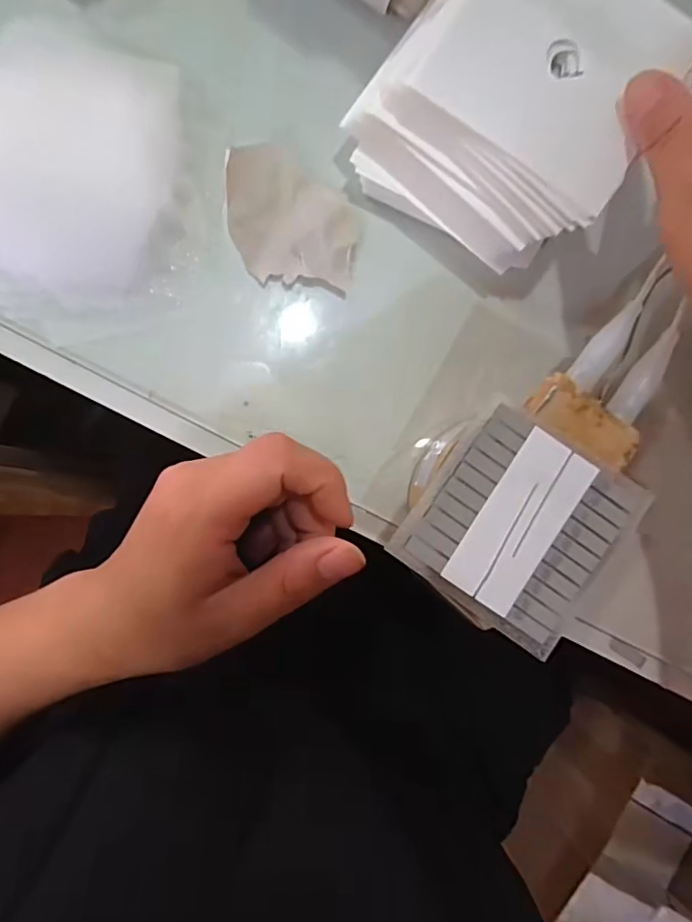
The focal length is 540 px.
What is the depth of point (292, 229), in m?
0.276
